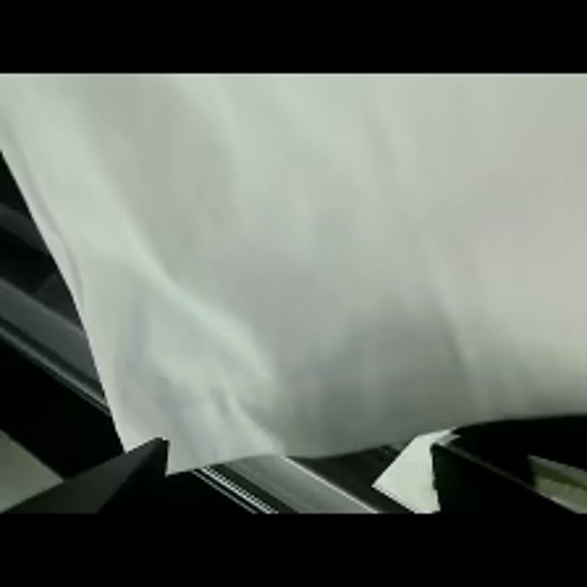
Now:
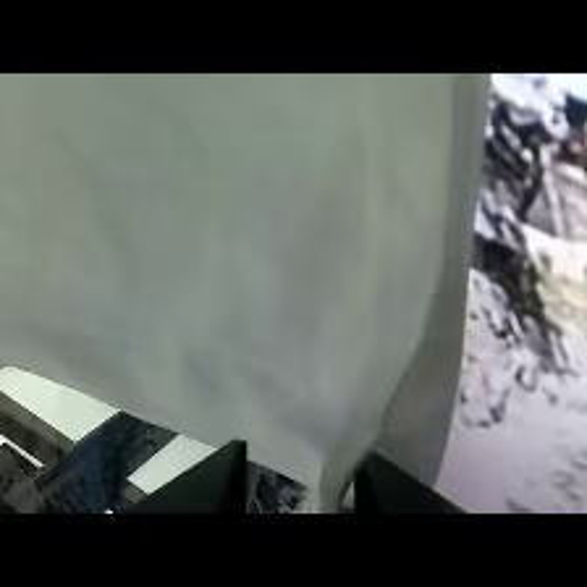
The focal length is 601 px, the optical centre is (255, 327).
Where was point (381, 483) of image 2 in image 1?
on the gripper
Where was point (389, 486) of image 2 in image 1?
on the gripper
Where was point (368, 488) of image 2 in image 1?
on the gripper
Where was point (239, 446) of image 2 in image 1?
on the gripper
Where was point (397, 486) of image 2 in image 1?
on the gripper
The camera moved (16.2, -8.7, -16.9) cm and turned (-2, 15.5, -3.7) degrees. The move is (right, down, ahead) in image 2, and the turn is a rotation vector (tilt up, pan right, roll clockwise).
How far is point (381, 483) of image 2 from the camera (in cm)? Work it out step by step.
Match in image 1: it moves with the camera, so can't triangulate
Depth by eye ~ 15.5 cm
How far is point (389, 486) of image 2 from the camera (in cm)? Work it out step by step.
Match in image 1: it moves with the camera, so can't triangulate
Depth by eye ~ 15.2 cm
